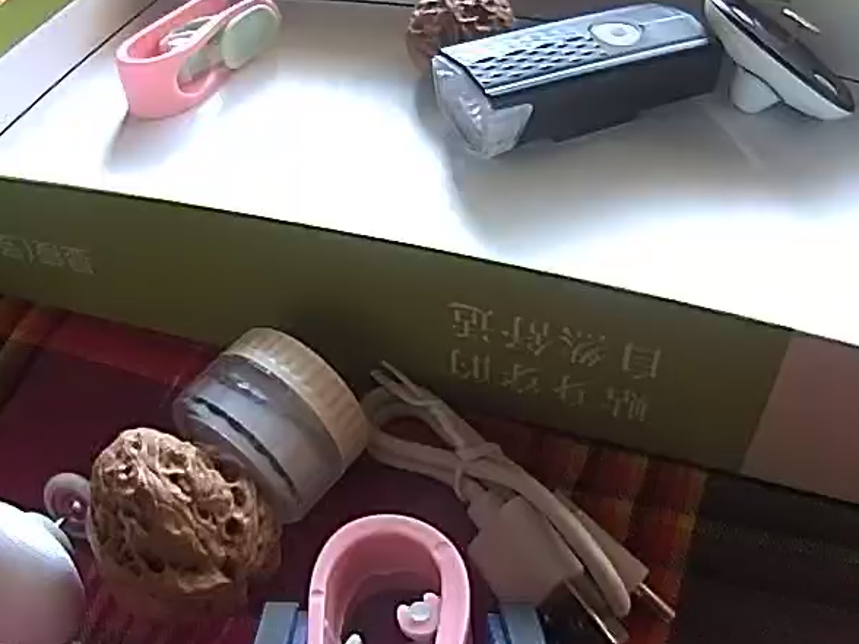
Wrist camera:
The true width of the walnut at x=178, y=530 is 2.7 cm.
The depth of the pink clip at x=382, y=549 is 12.3 cm.
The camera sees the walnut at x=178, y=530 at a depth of 11.7 cm.
